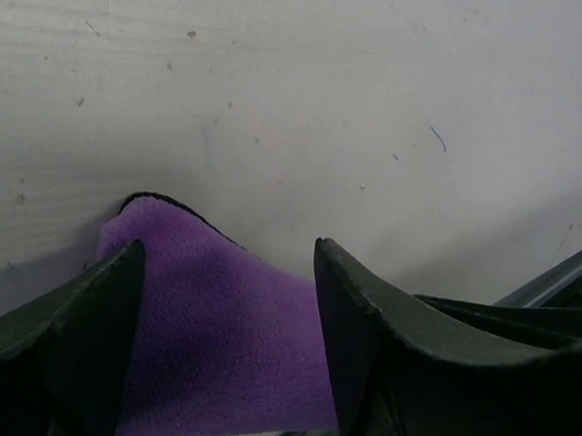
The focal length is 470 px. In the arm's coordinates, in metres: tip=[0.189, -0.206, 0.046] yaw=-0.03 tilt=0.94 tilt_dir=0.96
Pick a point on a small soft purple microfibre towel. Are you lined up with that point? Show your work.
Small soft purple microfibre towel: at (228, 357)
Where the gripper would land if lowered vertically: (194, 233)
Gap right in the image ≈ -0.001 m
Gap up in the image ≈ -0.037 m
Image right, in the arm's axes = (cos(yaw), sin(yaw)) = (cos(-0.03), sin(-0.03)) = (1.000, -0.030)
Image up, in the arm's axes = (-sin(yaw), cos(yaw)) = (0.030, 1.000)
Move = gap right × image right + gap up × image up = -0.001 × (1.000, -0.030) + (-0.037) × (0.030, 1.000) = (-0.002, -0.037) m
Target = tip + move = (0.189, -0.206) + (-0.002, -0.037) = (0.187, -0.243) m
Length of the move = √((-0.002)² + (-0.037)²) = 0.037 m
Lined up (within 0.02 m)? 0.037 ≥ 0.02, so no
